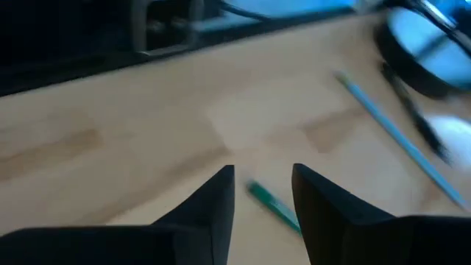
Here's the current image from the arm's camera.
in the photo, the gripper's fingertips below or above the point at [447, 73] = Below
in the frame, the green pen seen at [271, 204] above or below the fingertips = Below
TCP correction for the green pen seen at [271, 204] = Right 1 cm; down 5 cm
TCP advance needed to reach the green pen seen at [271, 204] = 4 cm
